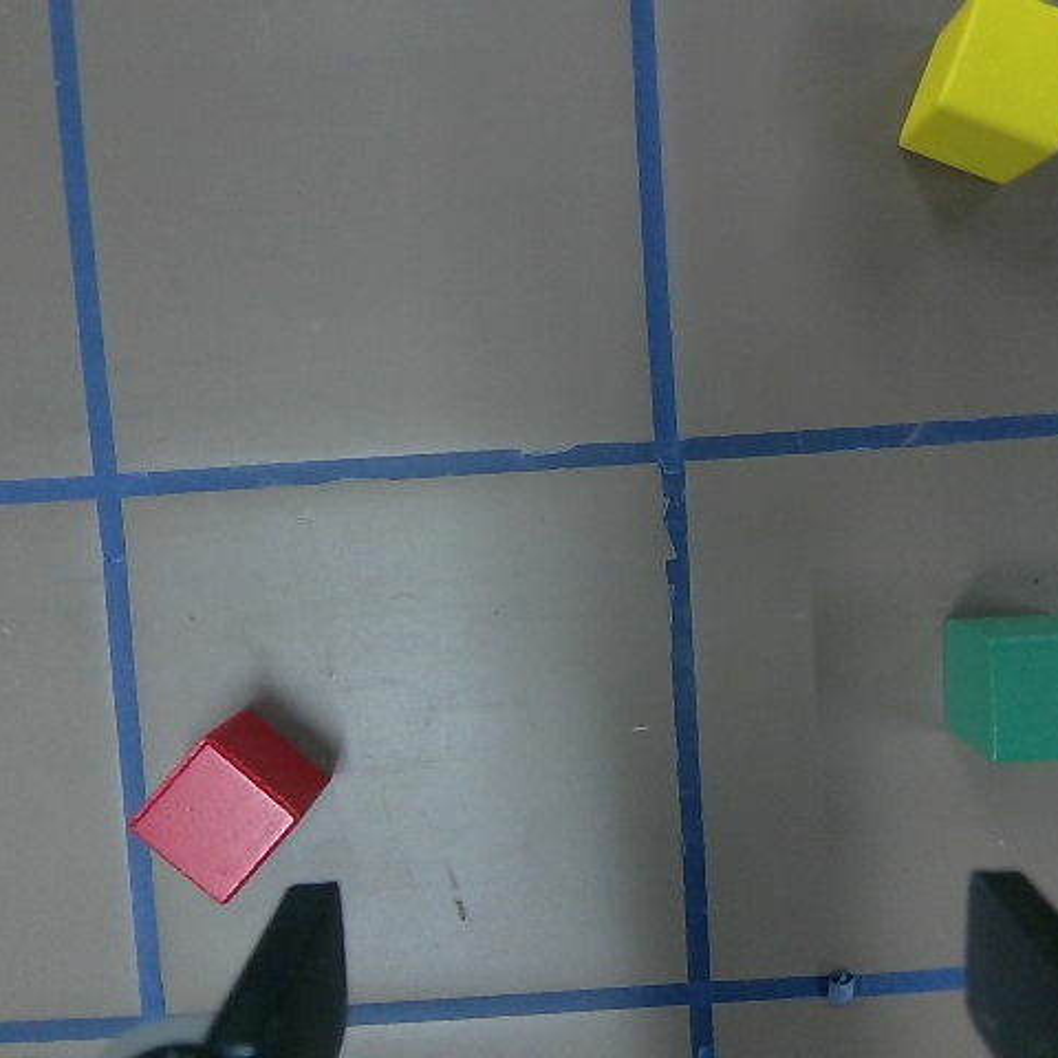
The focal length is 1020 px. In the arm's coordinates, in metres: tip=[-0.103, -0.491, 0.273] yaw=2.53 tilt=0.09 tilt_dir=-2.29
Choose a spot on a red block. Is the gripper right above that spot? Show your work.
Red block: at (241, 792)
Going straight down, the gripper lands at: (596, 651)
Error right in the image: about -0.139 m
Error up in the image: about -0.045 m
Image right, in the arm's axes = (cos(yaw), sin(yaw)) = (cos(2.53), sin(2.53)) = (-0.819, 0.574)
Image up, in the arm's axes = (-sin(yaw), cos(yaw)) = (-0.574, -0.819)
Move = error right * image right + error up * image up = -0.139 * (-0.819, 0.574) + (-0.045) * (-0.574, -0.819) = (0.140, -0.043) m
Target = tip + move = (-0.103, -0.491) + (0.140, -0.043) = (0.037, -0.534) m
Length of the move = sqrt(0.140^2 + (-0.043)^2) = 0.146 m
Lined up (within 0.02 m)? 0.146 >= 0.02, so no
